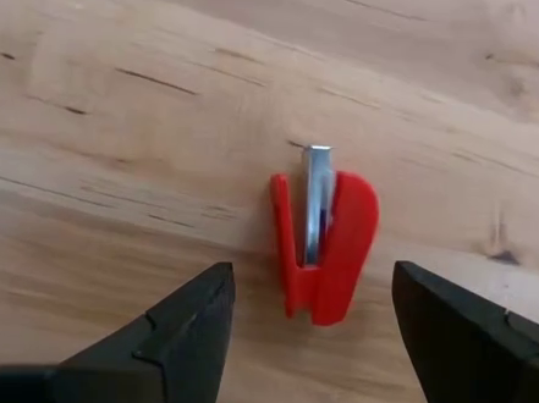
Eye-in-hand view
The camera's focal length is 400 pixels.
<question>In the wrist camera, up or down from the end effector centerline, how far is the red staple remover at (342, 208)?</question>
<answer>Up: 0.020 meters.</answer>
<question>What's the left-right separation from the fingertips to the red staple remover at (342, 208)?</question>
<answer>Right: 0.005 meters.</answer>
<question>Estimate the distance from the camera to the red staple remover at (342, 208).</question>
<answer>About 0.104 meters.</answer>
